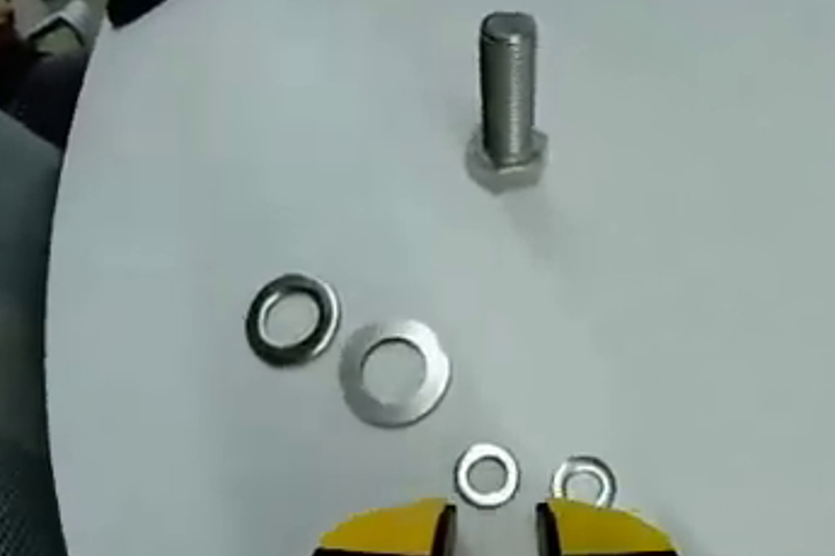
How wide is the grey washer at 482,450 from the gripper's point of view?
1.8 cm.
